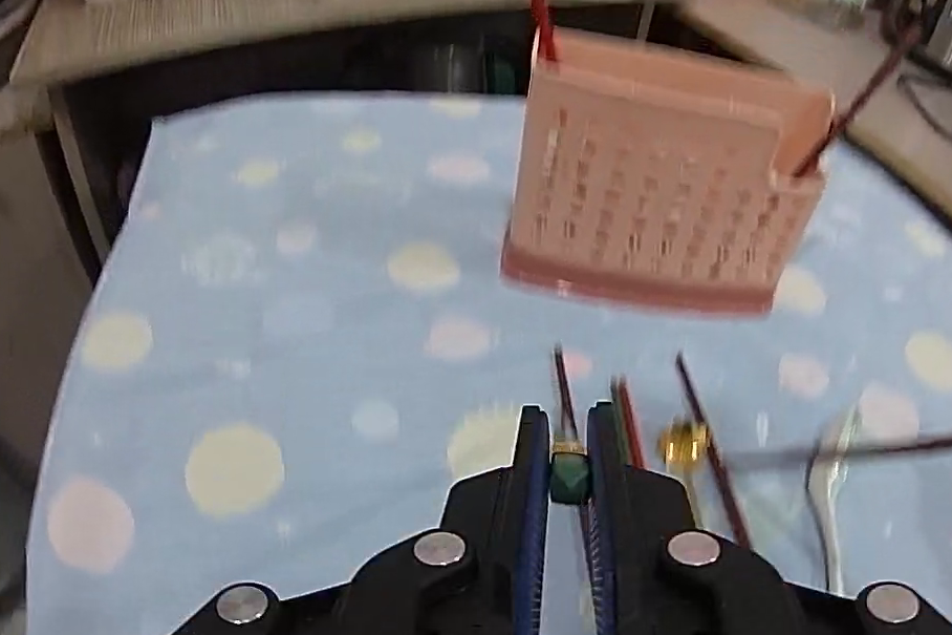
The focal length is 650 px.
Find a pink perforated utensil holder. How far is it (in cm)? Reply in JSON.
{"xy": [669, 192], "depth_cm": 36.1}
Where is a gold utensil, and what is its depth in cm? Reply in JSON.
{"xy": [686, 445], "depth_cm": 32.3}
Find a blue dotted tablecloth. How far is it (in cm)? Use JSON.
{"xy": [251, 309], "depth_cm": 35.1}
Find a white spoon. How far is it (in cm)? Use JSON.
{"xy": [823, 499], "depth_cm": 31.1}
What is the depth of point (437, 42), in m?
0.81
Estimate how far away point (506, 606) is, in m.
0.07
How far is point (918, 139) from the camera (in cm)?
63.6
